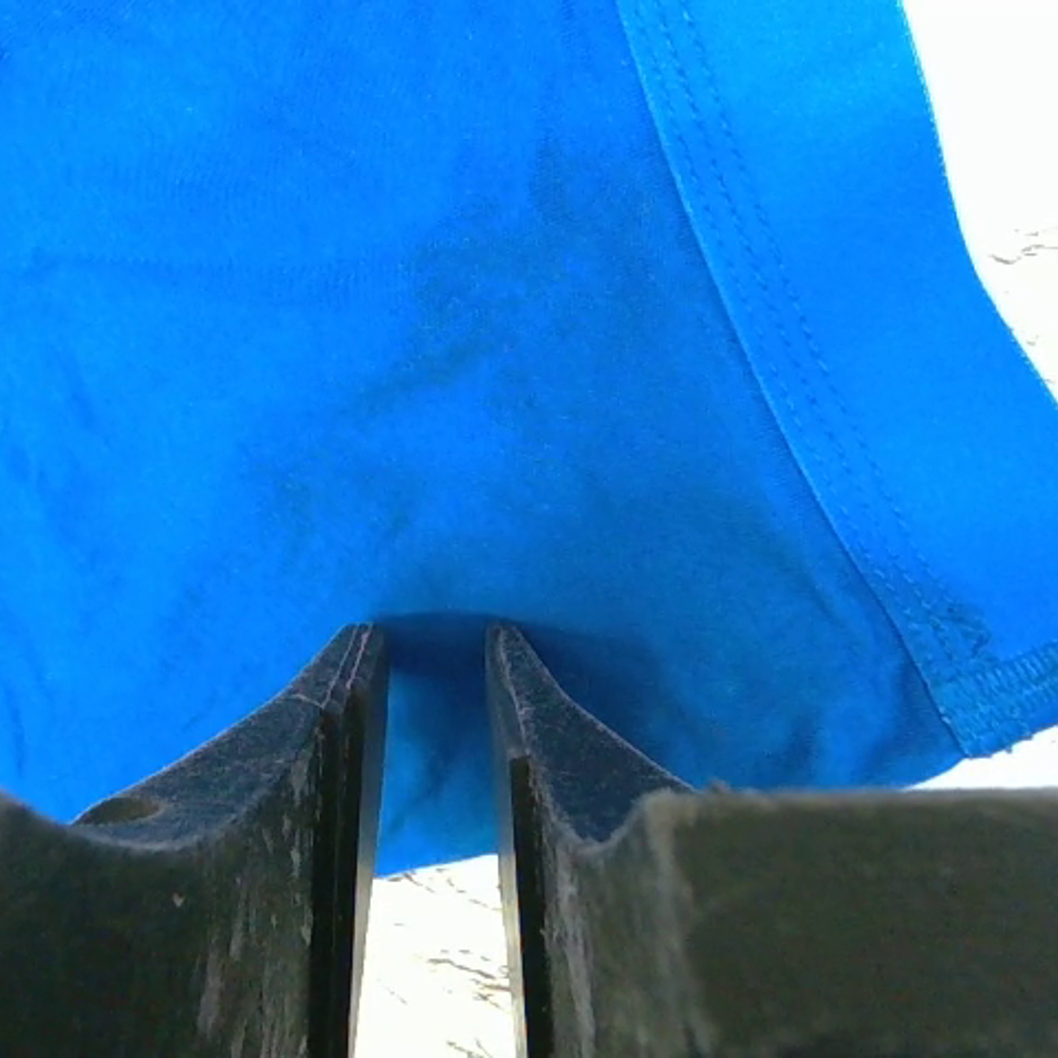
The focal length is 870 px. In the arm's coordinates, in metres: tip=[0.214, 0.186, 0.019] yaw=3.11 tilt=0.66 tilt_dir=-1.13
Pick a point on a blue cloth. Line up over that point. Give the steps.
Blue cloth: at (289, 320)
Going straight down, the gripper lands at: (439, 644)
Gap right in the picture: about -0.025 m
Gap up in the picture: about 0.055 m
Picture right, in the arm's axes = (cos(yaw), sin(yaw)) = (cos(3.11), sin(3.11)) = (-1.000, 0.032)
Picture up, in the arm's axes = (-sin(yaw), cos(yaw)) = (-0.032, -1.000)
Move = gap right * picture right + gap up * picture up = -0.025 * (-1.000, 0.032) + 0.055 * (-0.032, -1.000) = (0.023, -0.056) m
Target = tip + move = (0.214, 0.186) + (0.023, -0.056) = (0.237, 0.130) m
Length of the move = sqrt(0.023^2 + (-0.056)^2) = 0.061 m
Lined up before moving (within 0.02 m)? 0.061 >= 0.02, so no
